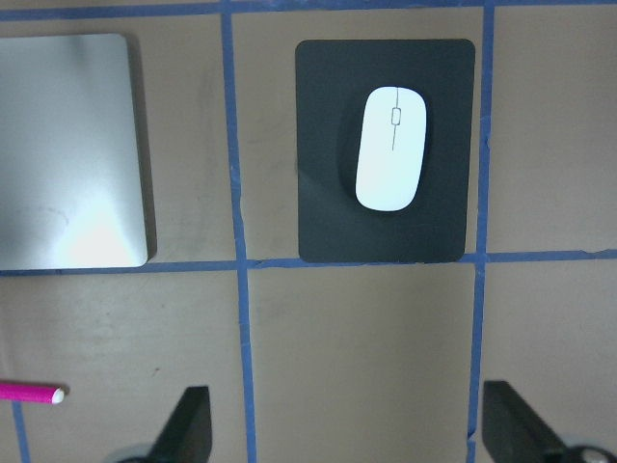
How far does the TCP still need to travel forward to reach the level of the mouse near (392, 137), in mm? 255 mm
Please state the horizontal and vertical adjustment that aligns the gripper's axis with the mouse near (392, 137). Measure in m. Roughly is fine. right 0.06 m, up 0.11 m
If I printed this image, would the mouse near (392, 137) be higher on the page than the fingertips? yes
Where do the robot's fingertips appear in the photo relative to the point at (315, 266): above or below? below
